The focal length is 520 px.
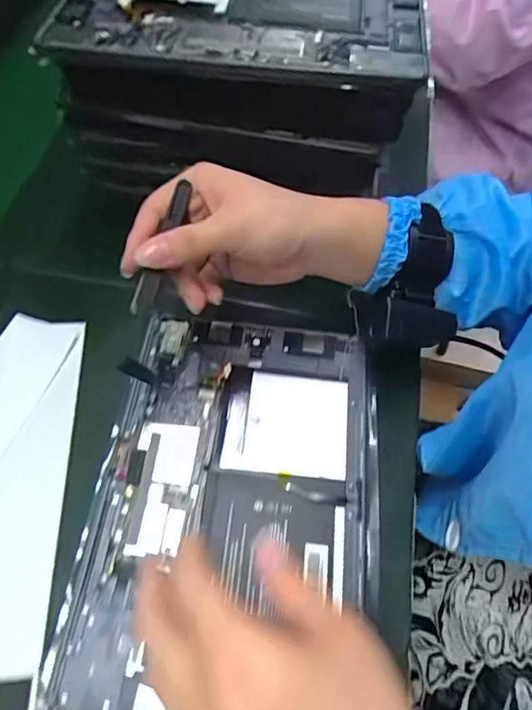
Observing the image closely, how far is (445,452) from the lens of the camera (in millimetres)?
310

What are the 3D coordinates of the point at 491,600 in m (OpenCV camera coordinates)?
(0.125, 0.136, 0.282)

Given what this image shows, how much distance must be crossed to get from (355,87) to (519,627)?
1.055ft

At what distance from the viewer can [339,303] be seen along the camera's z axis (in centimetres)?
43.9

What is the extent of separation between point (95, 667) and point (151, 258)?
0.738 feet

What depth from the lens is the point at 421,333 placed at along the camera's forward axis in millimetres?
378

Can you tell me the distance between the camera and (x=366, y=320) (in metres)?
0.380

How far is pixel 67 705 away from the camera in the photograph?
0.272m

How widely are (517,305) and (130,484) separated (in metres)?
0.304

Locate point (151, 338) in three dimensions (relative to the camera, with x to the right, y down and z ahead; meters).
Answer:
(-0.086, -0.012, 0.393)

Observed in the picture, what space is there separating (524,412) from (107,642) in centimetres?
24.9

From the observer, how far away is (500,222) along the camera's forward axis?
1.135 ft

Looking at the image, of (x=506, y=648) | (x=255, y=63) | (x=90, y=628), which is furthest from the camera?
(x=255, y=63)

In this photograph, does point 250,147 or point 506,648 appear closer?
point 506,648

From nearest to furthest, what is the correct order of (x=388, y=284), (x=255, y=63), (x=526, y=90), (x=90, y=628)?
1. (x=90, y=628)
2. (x=255, y=63)
3. (x=388, y=284)
4. (x=526, y=90)

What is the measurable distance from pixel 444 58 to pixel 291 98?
365 mm

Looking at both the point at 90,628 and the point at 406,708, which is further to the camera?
the point at 90,628

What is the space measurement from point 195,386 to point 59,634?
0.168 m

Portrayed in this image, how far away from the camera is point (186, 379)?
0.376 meters

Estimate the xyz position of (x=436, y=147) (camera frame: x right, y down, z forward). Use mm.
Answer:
(265, -321, 790)

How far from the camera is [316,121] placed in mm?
363

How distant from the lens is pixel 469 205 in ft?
1.140
